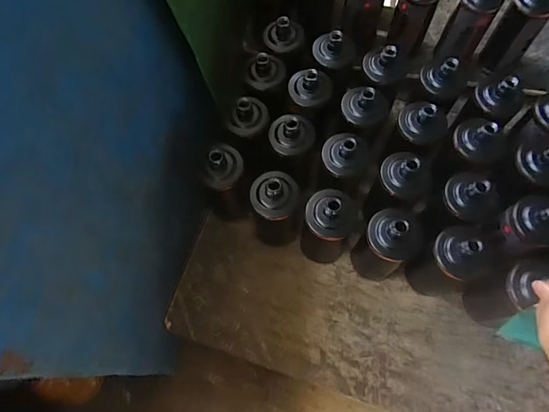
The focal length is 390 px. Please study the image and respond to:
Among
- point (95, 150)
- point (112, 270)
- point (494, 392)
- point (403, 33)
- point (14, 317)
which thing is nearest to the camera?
point (14, 317)

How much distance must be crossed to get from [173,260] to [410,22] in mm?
680

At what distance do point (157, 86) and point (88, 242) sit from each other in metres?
0.247

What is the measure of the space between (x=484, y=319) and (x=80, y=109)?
710 mm

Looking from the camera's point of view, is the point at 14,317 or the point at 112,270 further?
the point at 112,270

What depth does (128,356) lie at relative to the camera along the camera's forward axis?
61.7cm

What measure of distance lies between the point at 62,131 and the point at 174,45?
0.241 m

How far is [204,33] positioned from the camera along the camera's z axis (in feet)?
2.307

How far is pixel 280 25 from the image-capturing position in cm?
71.2

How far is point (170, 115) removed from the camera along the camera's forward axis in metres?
0.631

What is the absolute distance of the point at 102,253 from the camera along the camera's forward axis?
0.531 metres

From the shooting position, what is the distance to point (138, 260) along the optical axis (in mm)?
620

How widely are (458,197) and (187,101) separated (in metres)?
0.467

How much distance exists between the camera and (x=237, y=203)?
79.0 centimetres

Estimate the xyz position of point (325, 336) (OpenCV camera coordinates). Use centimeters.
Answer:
(9.2, 23.6, 70.8)

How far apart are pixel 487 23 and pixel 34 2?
2.531 ft

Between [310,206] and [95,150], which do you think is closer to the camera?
[95,150]

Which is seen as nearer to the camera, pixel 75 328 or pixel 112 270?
pixel 75 328

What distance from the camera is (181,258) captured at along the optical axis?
74.6cm

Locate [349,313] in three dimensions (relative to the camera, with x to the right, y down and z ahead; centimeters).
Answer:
(13.8, 19.9, 72.3)

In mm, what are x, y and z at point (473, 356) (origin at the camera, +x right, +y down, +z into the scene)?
(353, 268, 696)

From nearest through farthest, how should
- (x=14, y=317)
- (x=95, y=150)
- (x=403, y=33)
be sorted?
(x=14, y=317) → (x=95, y=150) → (x=403, y=33)

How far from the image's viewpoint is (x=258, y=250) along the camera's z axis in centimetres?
76.4
